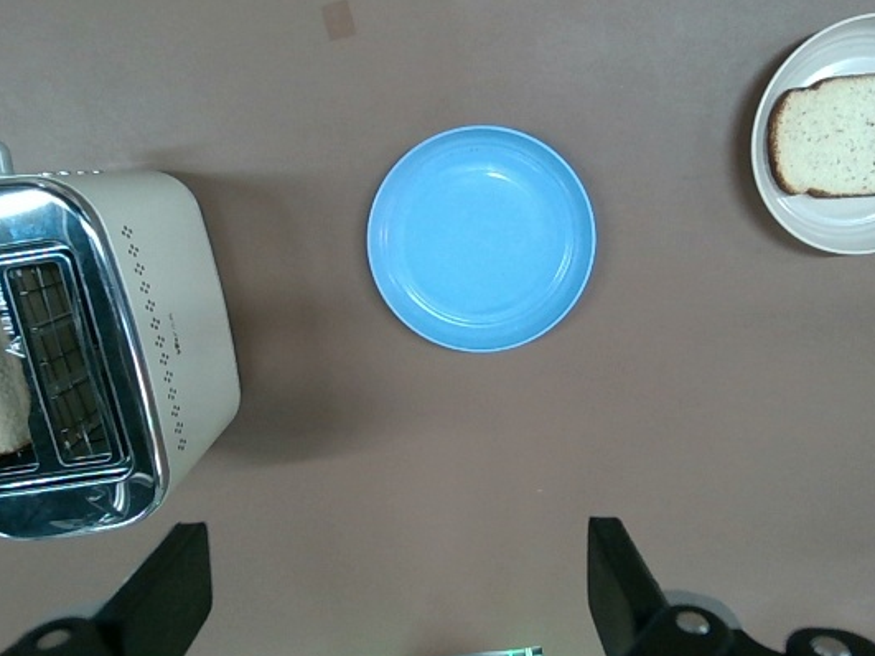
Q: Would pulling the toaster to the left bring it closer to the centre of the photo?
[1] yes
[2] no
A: [2] no
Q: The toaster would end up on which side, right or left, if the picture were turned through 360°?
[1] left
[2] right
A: [1] left
